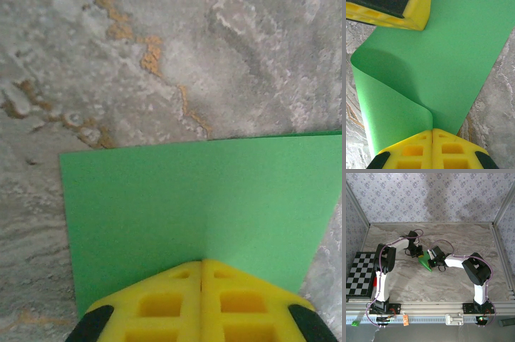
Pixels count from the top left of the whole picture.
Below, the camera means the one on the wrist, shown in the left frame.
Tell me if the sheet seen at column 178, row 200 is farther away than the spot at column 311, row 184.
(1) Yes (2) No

2

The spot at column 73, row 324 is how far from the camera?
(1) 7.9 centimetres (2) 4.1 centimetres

1

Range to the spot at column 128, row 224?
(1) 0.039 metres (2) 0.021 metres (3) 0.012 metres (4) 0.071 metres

4

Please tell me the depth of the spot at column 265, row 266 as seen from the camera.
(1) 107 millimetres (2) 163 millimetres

1

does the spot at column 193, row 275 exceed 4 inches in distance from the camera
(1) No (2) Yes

1

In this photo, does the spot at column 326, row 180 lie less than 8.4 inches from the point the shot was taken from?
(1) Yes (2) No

1

